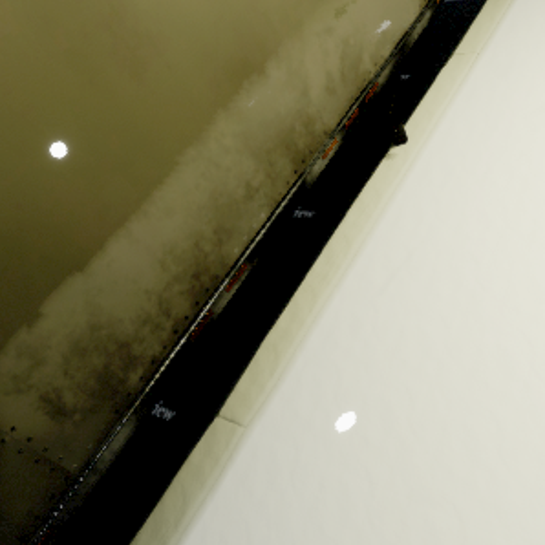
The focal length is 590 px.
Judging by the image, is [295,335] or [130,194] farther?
[295,335]

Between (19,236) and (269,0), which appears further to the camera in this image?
(269,0)

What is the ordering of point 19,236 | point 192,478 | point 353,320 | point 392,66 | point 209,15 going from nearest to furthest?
point 19,236, point 209,15, point 192,478, point 353,320, point 392,66

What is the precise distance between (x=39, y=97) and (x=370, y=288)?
2901 mm

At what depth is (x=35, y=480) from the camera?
11.3 ft

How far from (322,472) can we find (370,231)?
2304mm

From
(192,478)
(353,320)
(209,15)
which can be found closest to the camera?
(209,15)

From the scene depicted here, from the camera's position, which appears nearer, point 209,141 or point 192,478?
point 209,141

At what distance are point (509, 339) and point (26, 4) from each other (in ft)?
11.6

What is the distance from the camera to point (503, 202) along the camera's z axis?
484 cm

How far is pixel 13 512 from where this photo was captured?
3.38 meters

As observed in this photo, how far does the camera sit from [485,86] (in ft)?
19.9

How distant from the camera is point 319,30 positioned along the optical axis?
4548 millimetres

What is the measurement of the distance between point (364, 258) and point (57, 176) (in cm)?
281

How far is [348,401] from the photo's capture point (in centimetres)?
430

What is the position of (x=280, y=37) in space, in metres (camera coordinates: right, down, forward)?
(0.08, -1.73, 4.26)

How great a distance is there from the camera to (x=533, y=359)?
3.79m

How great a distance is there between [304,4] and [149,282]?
2.41 meters

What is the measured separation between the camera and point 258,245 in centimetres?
438

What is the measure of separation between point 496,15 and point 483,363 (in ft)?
16.4

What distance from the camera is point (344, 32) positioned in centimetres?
477

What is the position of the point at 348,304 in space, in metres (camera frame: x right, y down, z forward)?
(0.66, 0.27, 4.93)

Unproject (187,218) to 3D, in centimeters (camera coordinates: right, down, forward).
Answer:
(-53, -36, 391)
